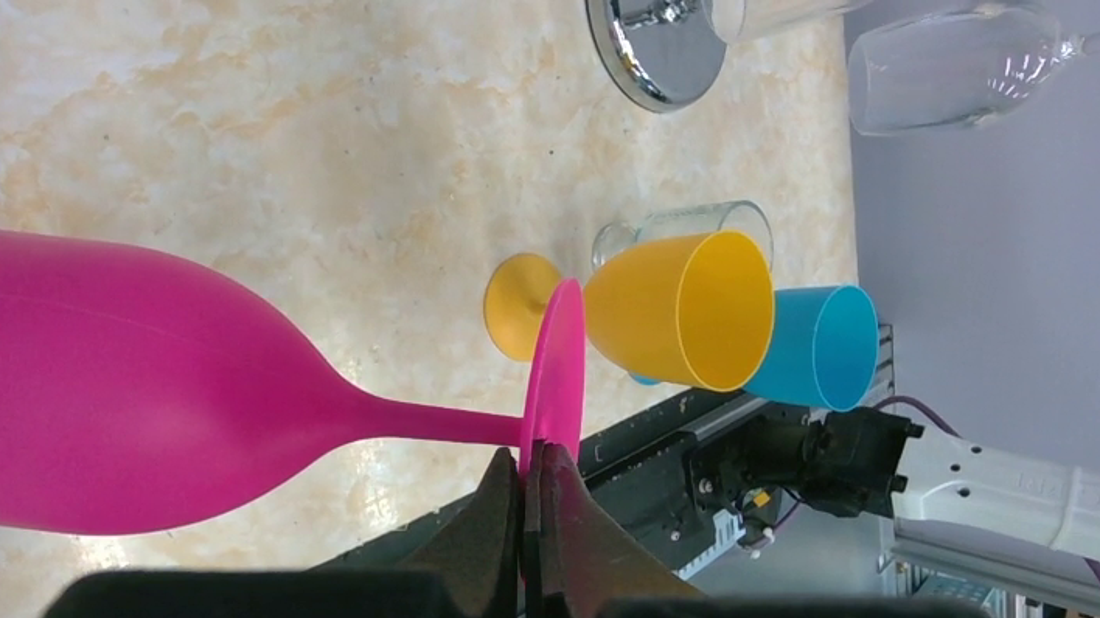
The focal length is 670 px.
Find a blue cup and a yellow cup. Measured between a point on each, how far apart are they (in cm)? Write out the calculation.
Blue cup: at (841, 322), depth: about 44.3 cm
Yellow cup: at (699, 337), depth: about 37.7 cm
Gap across the image: about 11.1 cm
Depth gap = 44.3 - 37.7 = 6.6 cm
Straight-line distance = sqrt(gap across the image^2 + depth gap^2) = sqrt(11.1^2 + 6.6^2) = 12.9 cm
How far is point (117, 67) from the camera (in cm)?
30.8
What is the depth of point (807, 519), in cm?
73.9
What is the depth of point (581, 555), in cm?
8.6
